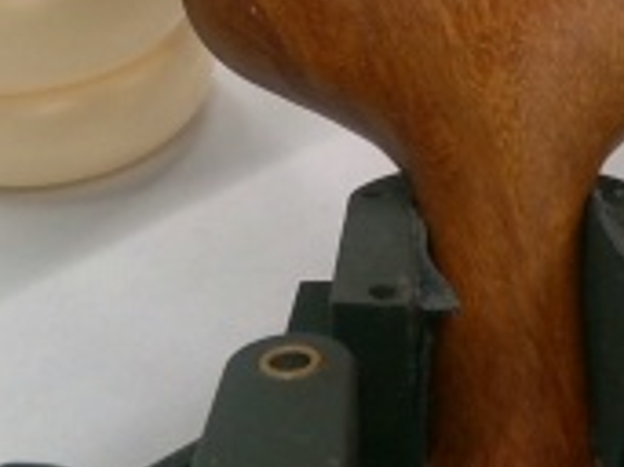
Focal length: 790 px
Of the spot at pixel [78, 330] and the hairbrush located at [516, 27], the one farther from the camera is the spot at pixel [78, 330].
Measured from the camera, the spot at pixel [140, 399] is 7.6 inches away.
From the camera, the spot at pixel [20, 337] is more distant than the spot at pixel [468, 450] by 5.0 inches.
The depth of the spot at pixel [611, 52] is 3.2 inches.
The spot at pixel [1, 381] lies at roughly 7.8 inches from the camera.
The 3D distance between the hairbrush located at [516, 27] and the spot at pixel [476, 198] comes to 0.7 inches.
